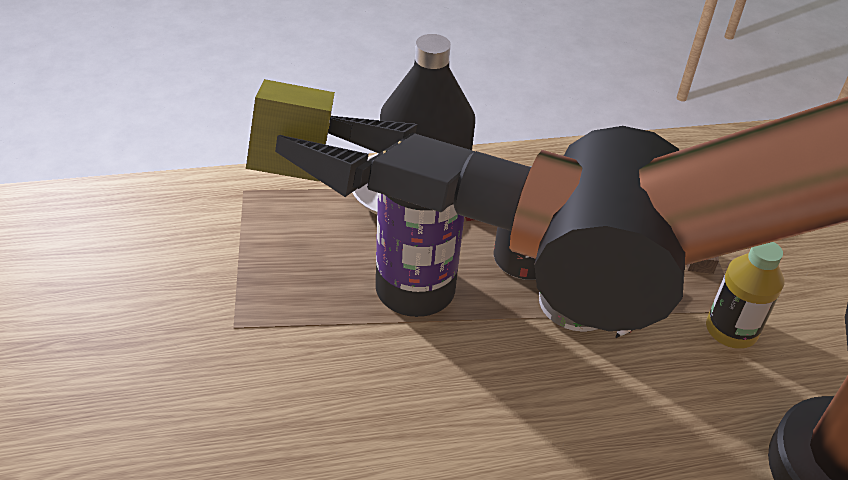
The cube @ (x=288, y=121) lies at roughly 73 cm from the camera.
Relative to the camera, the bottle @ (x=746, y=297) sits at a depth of 93 cm.
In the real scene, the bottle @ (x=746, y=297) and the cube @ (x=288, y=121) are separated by 50 cm, point to point.
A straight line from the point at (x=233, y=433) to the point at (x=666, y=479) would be 41 cm long.
